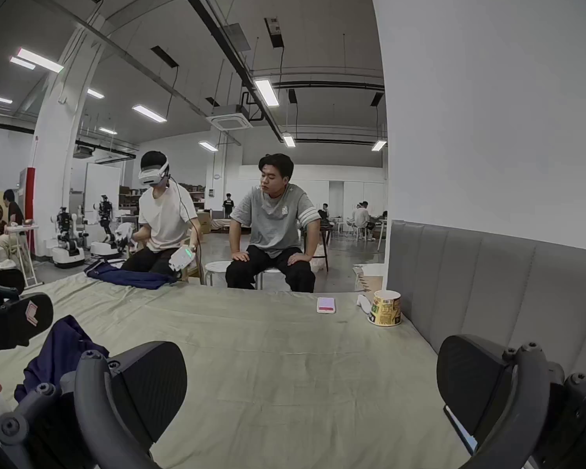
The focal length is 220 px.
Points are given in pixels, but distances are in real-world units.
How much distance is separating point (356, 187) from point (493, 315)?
7.704 m

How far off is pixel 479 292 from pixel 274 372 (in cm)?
53.5

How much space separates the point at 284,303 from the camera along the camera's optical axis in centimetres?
95.9

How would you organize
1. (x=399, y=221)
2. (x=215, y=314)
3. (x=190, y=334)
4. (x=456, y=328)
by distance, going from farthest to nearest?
(x=399, y=221) → (x=215, y=314) → (x=190, y=334) → (x=456, y=328)

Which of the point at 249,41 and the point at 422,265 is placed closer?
the point at 422,265

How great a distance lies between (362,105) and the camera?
7.107m

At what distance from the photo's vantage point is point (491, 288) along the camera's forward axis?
335mm

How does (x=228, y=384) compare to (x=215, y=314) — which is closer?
(x=228, y=384)

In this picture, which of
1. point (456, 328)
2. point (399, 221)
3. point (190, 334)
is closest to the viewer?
point (456, 328)

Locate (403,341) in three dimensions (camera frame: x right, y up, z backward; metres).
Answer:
(0.354, -0.352, -0.613)

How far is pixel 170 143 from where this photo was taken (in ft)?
27.273

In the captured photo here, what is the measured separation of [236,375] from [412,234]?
75.9 cm

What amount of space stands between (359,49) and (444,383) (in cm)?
647.8

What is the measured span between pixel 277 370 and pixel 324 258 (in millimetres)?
2787

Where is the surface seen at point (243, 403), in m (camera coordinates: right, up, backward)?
(-0.114, -0.366, -0.388)

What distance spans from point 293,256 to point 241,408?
109.4cm

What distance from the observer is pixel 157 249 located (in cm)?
143.6

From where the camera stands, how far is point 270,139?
8.090 metres

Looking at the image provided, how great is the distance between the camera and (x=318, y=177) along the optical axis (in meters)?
7.732

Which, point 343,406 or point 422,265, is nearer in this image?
point 343,406

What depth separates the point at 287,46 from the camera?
4.375 m

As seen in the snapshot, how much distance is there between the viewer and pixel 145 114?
14.688 feet

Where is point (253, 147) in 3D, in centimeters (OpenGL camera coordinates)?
(-156.0, 336.2, -814.5)
